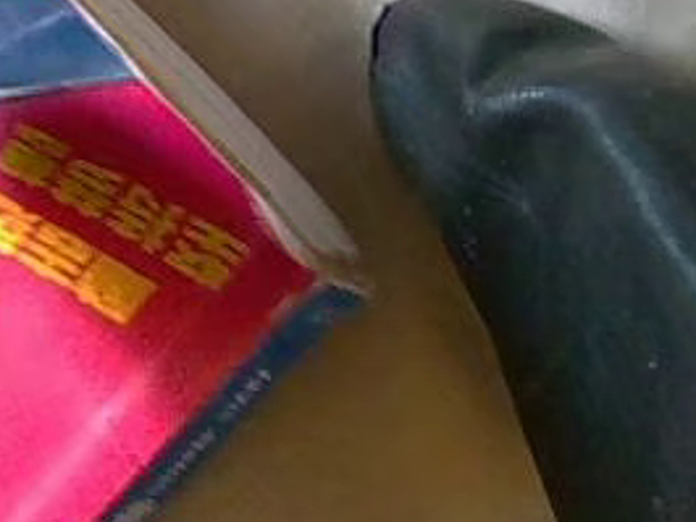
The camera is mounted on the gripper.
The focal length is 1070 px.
What's the depth of point (x=53, y=373) in this frame? No need to be exact. Say it as you would aloud. four inches
If I drew a straight line from point (x=224, y=234) to point (x=655, y=184), how long would it be? No need to be exact. Say it as you would aloud. two inches
Estimate the camera's range to point (x=24, y=491). No need to be exact. Say it as you would aloud. four inches
Give me the depth of point (x=429, y=30). No need to be exact. Say it as you would aloud. three inches
Could you figure out which of point (x=655, y=184) and point (x=403, y=135) is farther away? point (x=403, y=135)
Which lies at the greater depth: point (x=224, y=234) or point (x=579, y=27)? point (x=224, y=234)
